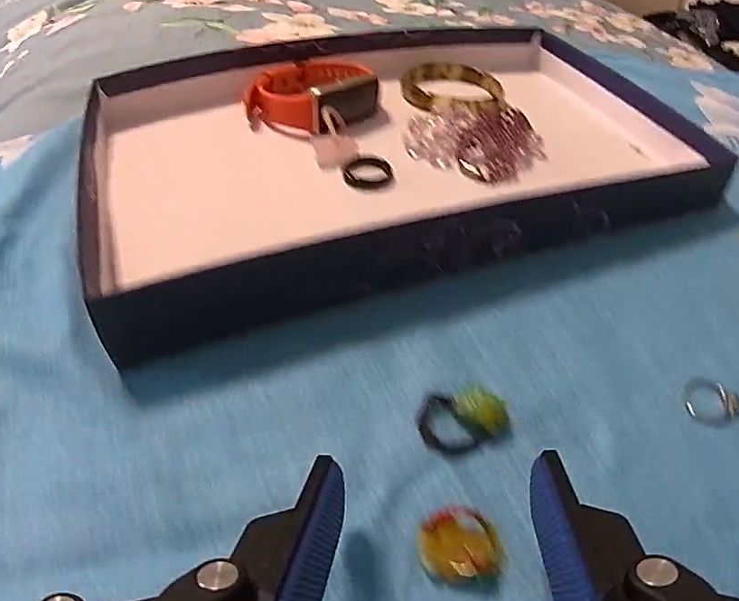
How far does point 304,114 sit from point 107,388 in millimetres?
164

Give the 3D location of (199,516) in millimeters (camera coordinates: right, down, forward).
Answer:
(-46, 56, 135)

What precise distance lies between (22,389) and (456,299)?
6.16 inches

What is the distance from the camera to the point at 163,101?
287mm

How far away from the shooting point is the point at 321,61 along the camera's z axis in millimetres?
305

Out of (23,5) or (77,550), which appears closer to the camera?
(77,550)

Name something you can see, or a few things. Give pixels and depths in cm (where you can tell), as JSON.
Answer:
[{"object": "black-and-green ring", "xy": [460, 424]}, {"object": "yellow-red ring", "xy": [460, 549]}, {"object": "black ring", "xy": [369, 172]}, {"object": "dark blue tray", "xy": [415, 254], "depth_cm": 18.9}, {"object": "silver ring", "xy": [712, 403]}, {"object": "orange watch", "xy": [292, 98], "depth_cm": 26.1}]

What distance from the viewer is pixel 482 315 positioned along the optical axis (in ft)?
0.629

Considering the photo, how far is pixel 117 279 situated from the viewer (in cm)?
19.8

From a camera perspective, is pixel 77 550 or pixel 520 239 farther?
pixel 520 239

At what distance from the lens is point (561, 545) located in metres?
0.085

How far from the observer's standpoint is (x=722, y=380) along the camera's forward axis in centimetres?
17.2

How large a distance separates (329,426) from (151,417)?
0.055 m

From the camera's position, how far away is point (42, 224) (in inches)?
8.59

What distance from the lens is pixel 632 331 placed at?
189 mm

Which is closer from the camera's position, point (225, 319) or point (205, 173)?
point (225, 319)

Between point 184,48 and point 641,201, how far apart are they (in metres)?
0.453

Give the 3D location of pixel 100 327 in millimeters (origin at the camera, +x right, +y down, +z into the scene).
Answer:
(-81, 7, 154)
